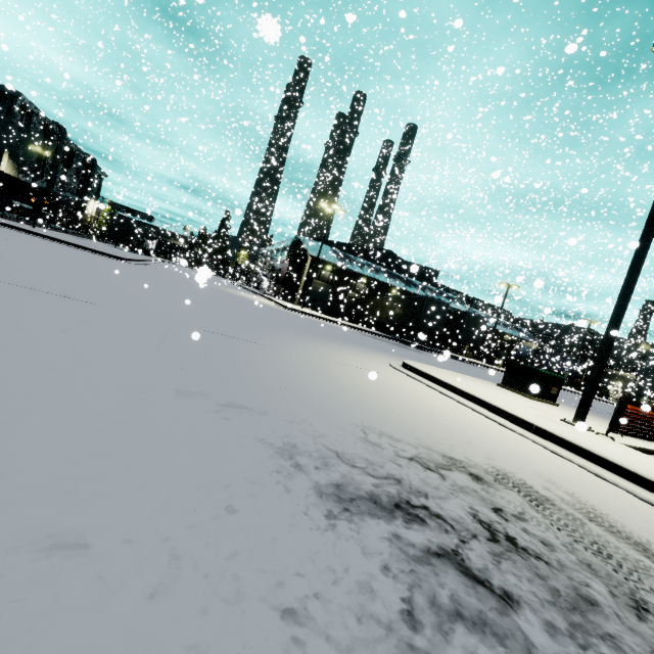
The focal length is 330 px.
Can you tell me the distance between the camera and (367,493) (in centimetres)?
246

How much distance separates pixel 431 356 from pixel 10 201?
45.2m

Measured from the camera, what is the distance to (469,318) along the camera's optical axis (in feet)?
98.4

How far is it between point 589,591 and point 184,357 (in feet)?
14.8

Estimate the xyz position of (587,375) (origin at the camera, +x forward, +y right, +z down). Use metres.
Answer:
(58.44, 46.48, 8.67)

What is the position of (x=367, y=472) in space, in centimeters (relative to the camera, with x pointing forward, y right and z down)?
(278, 34, 124)

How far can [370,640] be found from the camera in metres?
1.34

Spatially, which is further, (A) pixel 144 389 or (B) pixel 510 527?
(A) pixel 144 389

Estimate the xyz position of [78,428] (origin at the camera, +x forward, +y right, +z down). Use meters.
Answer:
(2.13, -1.62, 0.66)

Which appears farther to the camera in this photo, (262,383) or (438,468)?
(262,383)

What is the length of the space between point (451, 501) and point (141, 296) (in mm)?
8857

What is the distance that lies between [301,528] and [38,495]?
1.31 metres

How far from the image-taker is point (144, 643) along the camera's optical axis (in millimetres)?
1085

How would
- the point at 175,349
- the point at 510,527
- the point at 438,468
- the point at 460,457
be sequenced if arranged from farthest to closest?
1. the point at 175,349
2. the point at 460,457
3. the point at 438,468
4. the point at 510,527

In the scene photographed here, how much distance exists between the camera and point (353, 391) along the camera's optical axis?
5504 mm

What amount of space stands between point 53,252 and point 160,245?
72596mm

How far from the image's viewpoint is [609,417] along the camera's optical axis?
1462 centimetres

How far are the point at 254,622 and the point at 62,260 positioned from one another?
14.4 meters

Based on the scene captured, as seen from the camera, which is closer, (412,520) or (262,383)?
(412,520)

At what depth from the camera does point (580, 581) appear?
2.19 meters

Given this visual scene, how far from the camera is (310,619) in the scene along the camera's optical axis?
134cm

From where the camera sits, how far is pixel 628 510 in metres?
3.90

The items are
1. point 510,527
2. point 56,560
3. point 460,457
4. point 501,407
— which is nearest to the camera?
point 56,560
